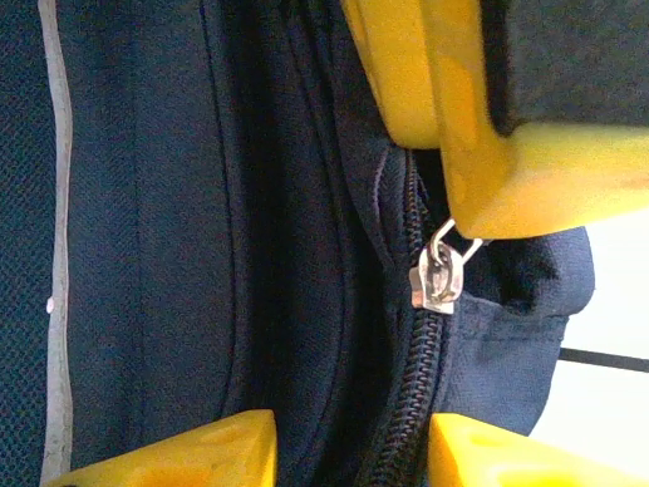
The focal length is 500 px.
Q: Is the spot at pixel (504, 328) more than 200 mm from where the picture was taken? Write 1 for yes and 0 for no.
A: 0
Q: What depth would a depth sensor at the camera report for the spot at pixel (25, 314)?
A: About 132 mm
Q: Work out which of the spot at pixel (504, 439) and the spot at pixel (635, 331) is closer to the camera.
A: The spot at pixel (504, 439)
Q: what depth is the spot at pixel (486, 384) at
A: About 103 mm
Q: What depth does the camera see the spot at pixel (283, 359) at?
A: About 123 mm
Q: What's the camera's distance to the spot at pixel (309, 221)?
A: About 124 mm
Q: Please determine how far apart the spot at pixel (504, 328) and the spot at pixel (283, 359) are.
A: About 53 mm
Q: What's the spatial distance between the spot at pixel (635, 331) and the spot at pixel (25, 314)?
A: About 172 mm
